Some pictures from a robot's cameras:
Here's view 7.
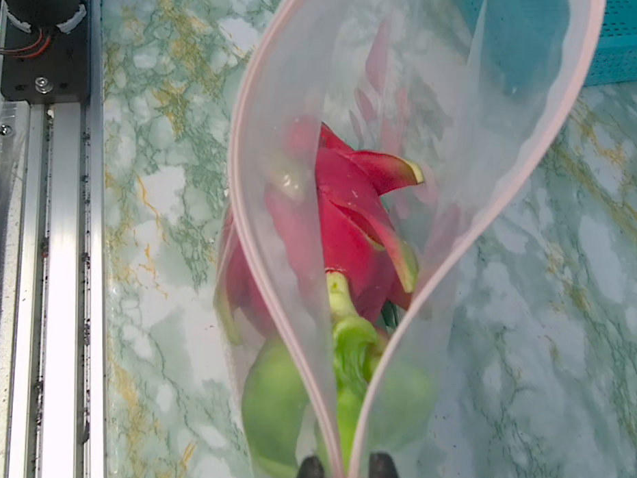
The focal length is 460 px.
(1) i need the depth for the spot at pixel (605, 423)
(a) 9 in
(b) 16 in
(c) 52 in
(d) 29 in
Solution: (b) 16 in
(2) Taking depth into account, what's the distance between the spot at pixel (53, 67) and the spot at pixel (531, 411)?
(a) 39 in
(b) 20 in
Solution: (b) 20 in
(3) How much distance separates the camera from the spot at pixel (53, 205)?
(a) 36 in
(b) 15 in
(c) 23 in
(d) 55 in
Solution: (b) 15 in
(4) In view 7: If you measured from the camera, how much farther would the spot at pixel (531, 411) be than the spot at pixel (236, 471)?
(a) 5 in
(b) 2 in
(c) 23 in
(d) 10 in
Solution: (b) 2 in
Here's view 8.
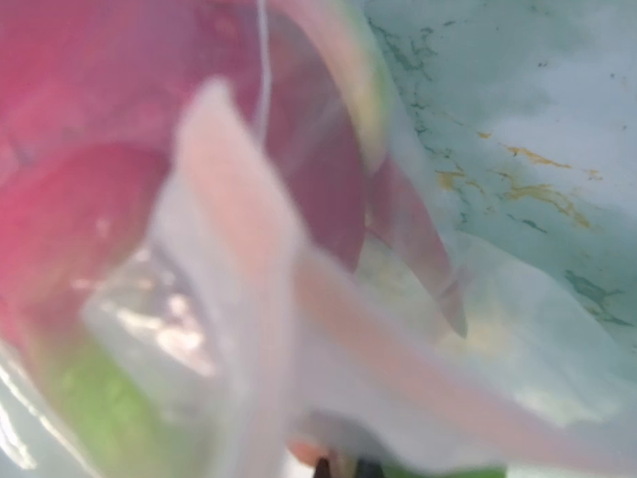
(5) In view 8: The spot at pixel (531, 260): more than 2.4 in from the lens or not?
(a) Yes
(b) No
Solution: (a) Yes
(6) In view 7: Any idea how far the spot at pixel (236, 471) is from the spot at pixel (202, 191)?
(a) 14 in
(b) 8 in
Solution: (b) 8 in
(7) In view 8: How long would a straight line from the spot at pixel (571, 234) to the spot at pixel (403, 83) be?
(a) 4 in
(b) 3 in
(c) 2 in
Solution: (b) 3 in
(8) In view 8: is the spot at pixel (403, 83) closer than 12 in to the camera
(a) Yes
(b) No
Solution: (a) Yes
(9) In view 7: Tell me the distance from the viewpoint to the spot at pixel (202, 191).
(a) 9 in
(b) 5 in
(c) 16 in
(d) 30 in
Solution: (c) 16 in
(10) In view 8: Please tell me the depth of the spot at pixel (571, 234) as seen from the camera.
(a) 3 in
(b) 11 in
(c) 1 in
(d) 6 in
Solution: (d) 6 in
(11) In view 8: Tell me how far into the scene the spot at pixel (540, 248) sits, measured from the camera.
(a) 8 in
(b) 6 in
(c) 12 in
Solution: (b) 6 in
